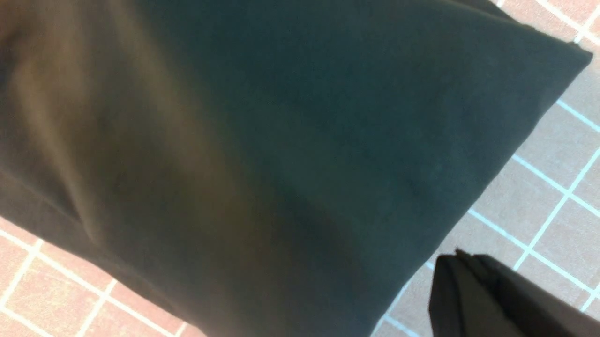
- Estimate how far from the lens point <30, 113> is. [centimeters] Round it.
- 23cm
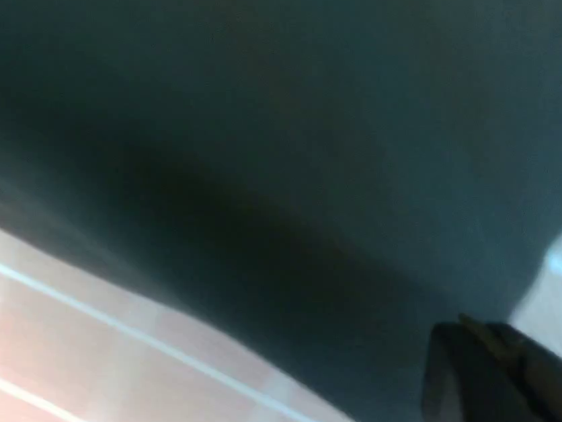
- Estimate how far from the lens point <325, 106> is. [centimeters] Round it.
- 16cm
